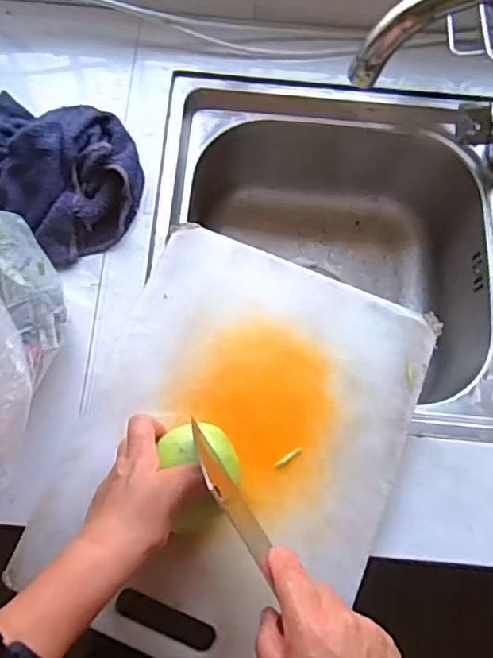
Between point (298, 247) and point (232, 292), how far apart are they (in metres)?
0.277

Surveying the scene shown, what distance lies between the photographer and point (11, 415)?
0.375 metres

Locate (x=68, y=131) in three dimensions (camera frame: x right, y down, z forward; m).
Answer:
(-0.177, -0.196, 0.566)

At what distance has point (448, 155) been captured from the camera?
696mm

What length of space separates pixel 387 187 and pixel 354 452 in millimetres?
384

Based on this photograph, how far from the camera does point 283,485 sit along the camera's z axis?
513 mm

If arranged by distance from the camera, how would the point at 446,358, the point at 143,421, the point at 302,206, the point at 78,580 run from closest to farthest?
the point at 78,580 → the point at 143,421 → the point at 446,358 → the point at 302,206

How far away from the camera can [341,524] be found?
1.671 ft

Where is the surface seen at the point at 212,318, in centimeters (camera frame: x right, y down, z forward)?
(-3.4, -1.1, 55.7)

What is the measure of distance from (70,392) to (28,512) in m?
0.109

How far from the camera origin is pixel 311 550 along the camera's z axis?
49.9cm

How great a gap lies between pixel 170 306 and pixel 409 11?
12.20 inches

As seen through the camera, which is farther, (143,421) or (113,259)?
(113,259)

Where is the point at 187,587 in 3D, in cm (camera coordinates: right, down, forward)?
(-5.0, 21.5, 49.3)

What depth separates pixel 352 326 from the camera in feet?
1.876

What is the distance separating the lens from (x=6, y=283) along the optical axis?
1.586 ft

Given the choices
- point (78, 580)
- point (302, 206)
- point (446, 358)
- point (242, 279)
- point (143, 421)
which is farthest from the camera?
point (302, 206)

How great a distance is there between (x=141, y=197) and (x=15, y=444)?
306 millimetres

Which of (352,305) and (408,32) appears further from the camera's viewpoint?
(352,305)

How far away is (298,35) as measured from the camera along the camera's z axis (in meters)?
0.642

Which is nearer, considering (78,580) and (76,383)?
(78,580)

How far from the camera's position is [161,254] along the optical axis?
0.587 m

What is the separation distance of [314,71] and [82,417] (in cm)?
45.9
